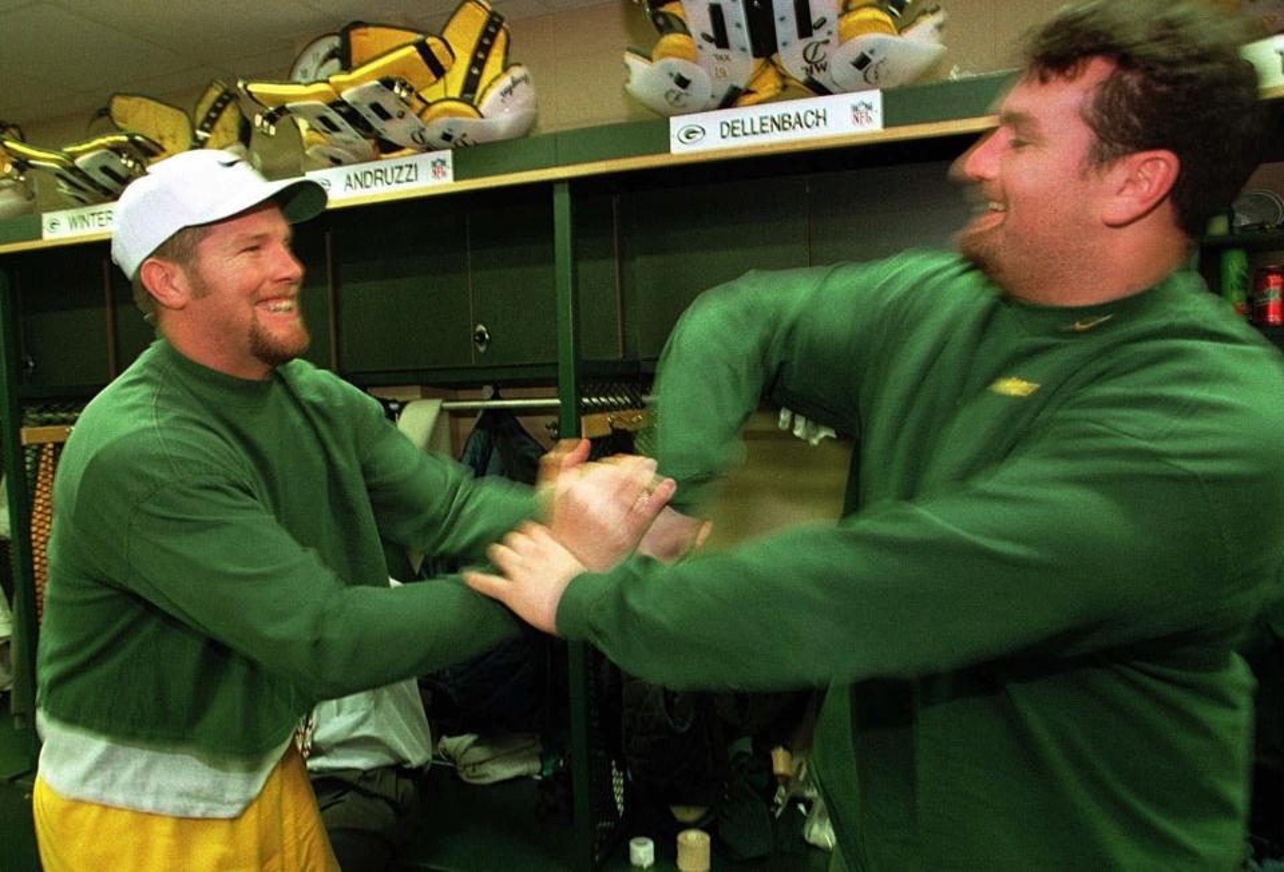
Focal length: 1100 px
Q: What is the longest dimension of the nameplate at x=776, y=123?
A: approx. 0.3 m
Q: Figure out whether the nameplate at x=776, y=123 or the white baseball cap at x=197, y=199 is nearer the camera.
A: the white baseball cap
